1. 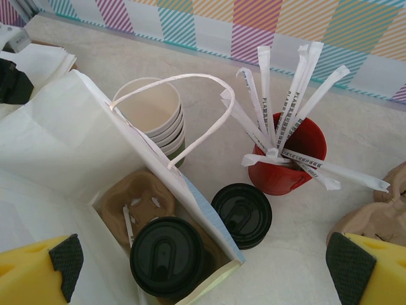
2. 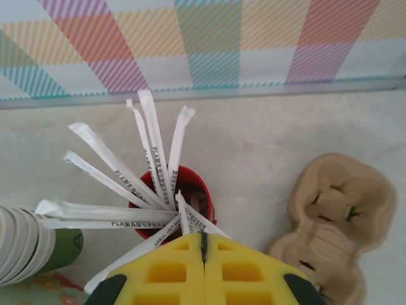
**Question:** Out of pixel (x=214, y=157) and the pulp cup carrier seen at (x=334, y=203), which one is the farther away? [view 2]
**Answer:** pixel (x=214, y=157)

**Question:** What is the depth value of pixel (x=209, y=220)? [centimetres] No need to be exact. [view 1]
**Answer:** about 16 cm

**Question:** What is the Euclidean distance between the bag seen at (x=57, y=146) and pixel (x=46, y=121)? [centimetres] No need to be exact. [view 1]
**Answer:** about 4 cm

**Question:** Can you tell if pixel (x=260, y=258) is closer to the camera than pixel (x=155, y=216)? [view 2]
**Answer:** yes

